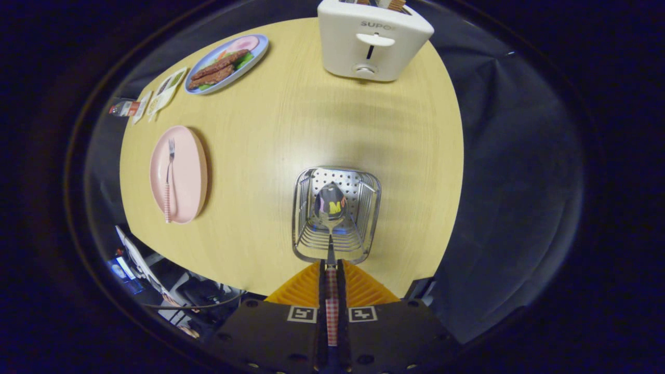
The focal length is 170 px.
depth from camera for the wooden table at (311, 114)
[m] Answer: 0.231 m
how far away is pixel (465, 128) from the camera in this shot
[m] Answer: 0.277 m
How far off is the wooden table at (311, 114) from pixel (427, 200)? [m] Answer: 0.252 m
